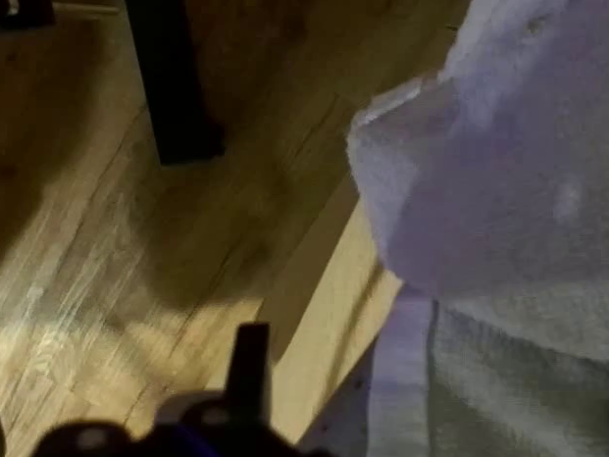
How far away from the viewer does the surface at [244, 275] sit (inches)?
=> 45.4in
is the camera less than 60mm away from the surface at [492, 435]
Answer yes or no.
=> no
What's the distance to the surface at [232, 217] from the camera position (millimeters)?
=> 1120mm
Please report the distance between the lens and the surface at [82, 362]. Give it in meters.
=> 1.222m
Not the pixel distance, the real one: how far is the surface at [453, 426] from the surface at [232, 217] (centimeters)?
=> 98.2cm
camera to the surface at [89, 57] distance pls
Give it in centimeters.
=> 105.5cm
